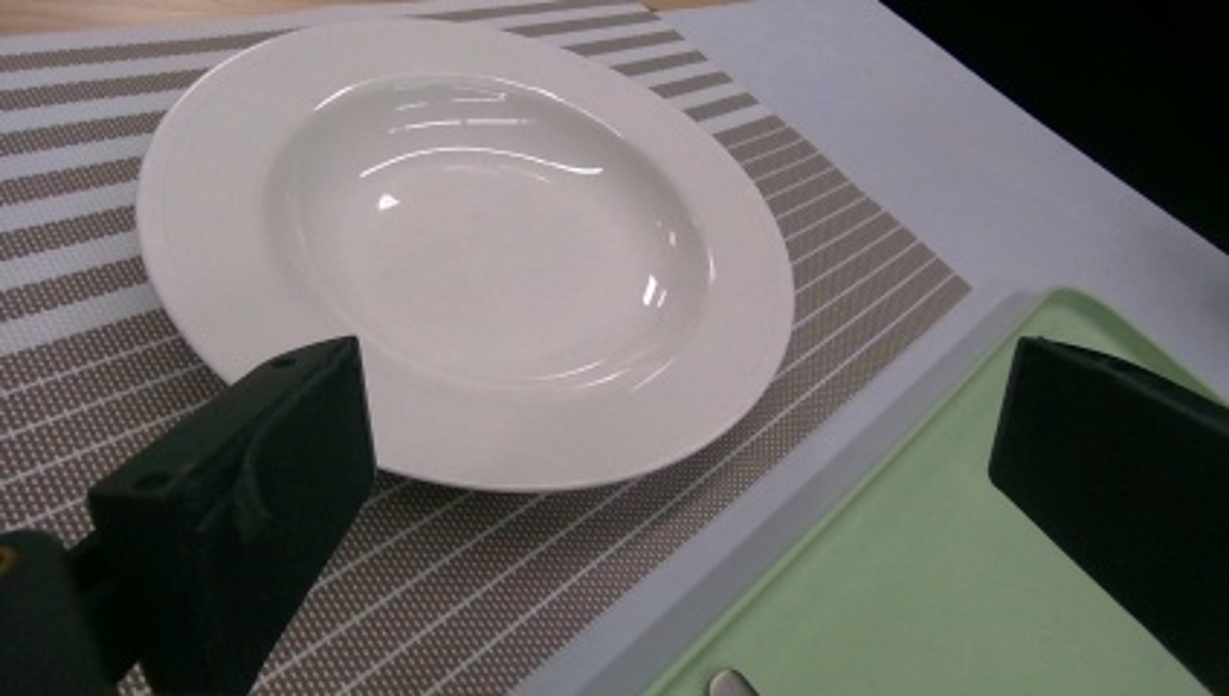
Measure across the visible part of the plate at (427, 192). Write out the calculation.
Physical size ≈ 20.1 cm
Edge pixels: (184, 98), (749, 406)
Apparent size = √((749 − 184)² + (406 − 98)²) = 643 px
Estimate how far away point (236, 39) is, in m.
0.28
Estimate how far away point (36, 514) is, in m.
0.15
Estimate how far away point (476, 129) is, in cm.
26.2
